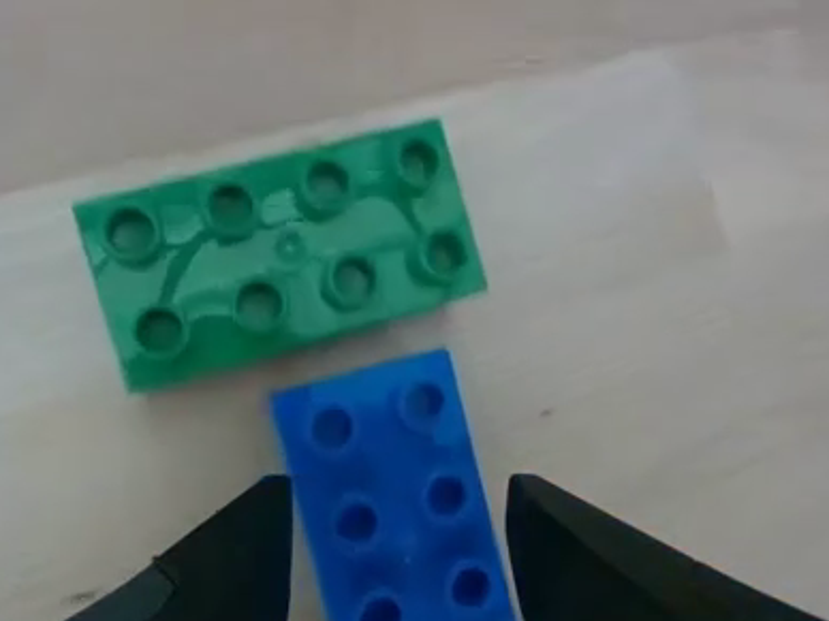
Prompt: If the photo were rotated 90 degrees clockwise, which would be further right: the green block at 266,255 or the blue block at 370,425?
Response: the green block

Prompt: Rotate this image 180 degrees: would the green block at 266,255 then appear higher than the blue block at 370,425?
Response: no

